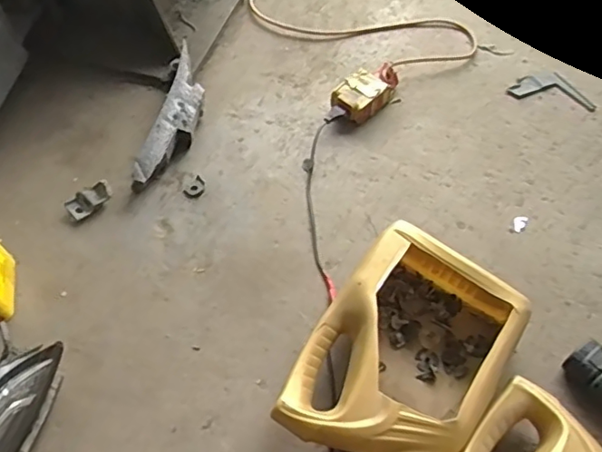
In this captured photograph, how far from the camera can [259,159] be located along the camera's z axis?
3.046 ft

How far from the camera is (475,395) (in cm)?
62.1

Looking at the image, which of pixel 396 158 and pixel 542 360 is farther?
pixel 396 158

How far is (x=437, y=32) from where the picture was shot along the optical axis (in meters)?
1.096

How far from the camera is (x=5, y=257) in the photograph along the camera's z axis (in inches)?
31.22

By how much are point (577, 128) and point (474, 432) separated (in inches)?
23.00

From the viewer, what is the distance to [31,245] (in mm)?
848

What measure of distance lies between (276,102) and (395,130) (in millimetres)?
218

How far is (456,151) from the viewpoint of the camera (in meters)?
0.933

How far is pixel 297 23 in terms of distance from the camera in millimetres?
1123

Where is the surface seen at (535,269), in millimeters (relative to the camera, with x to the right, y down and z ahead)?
(338, 62, 812)

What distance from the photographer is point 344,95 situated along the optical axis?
95.3cm

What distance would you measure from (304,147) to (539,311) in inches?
17.33

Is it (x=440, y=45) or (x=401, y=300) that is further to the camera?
(x=440, y=45)

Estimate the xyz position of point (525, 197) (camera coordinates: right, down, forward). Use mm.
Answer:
(350, -45, 878)

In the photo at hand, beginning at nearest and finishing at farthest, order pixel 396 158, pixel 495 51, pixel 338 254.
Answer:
pixel 338 254 < pixel 396 158 < pixel 495 51

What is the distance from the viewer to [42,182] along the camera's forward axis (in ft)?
2.987

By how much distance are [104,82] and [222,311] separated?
519 mm

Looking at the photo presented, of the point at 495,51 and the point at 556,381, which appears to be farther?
the point at 495,51

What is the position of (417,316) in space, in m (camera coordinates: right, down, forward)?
(0.157, 0.121, 0.757)

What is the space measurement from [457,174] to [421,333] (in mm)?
292

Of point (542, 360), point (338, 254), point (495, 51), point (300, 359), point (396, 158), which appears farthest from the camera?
point (495, 51)

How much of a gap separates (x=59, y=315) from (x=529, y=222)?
2.292 ft
